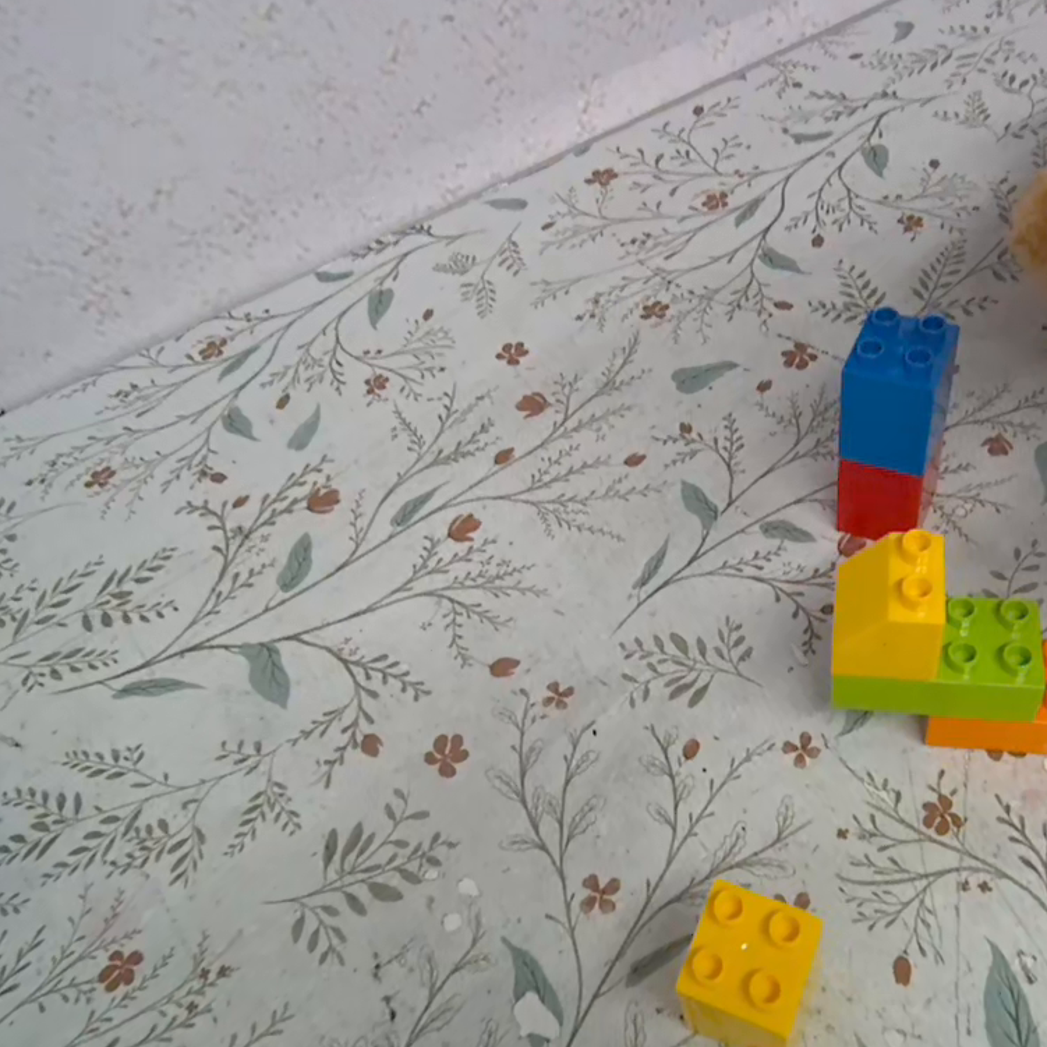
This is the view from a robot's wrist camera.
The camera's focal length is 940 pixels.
Give me the width of the separate blue brick at (901, 363), please.
Answer: 3.5 cm
